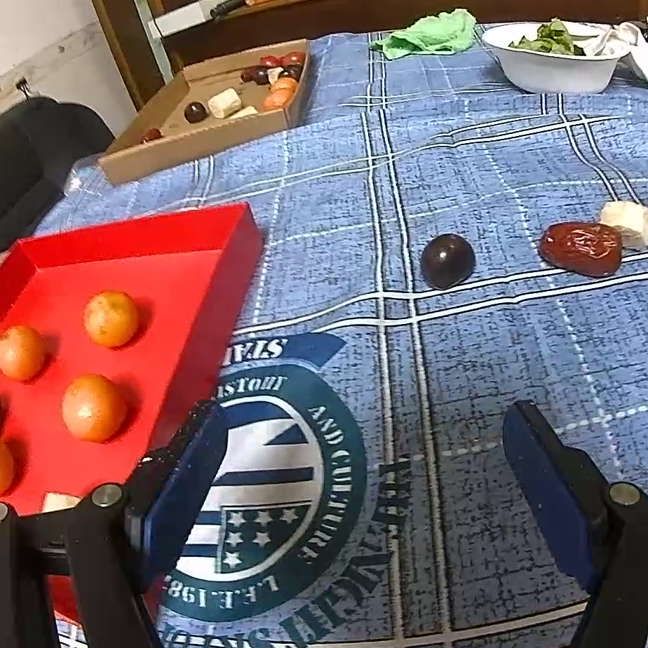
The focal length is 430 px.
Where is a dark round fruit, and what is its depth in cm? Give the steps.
Position in the image: (447, 258)
Edges: (422, 273), (472, 248)
Size in the image = √((472 - 422)² + (273 - 248)²) = 56 px
Physical size ≈ 2.7 cm
Depth = focal length · physical size / size in the image = 430 · 2.7 / 56 = 20.7 cm
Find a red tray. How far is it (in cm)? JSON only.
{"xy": [186, 268], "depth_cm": 26.4}
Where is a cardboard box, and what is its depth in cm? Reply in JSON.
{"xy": [127, 160], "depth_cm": 35.8}
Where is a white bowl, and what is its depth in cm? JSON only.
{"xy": [536, 71], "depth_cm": 33.5}
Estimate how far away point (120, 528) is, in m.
0.06
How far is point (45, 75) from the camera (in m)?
1.03
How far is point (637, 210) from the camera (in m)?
0.19
